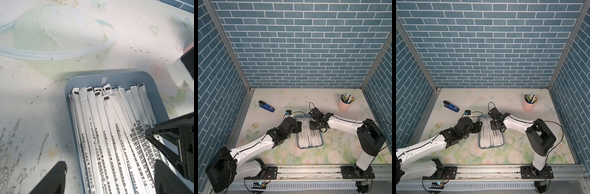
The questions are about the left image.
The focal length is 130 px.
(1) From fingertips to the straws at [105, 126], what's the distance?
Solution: 131 mm
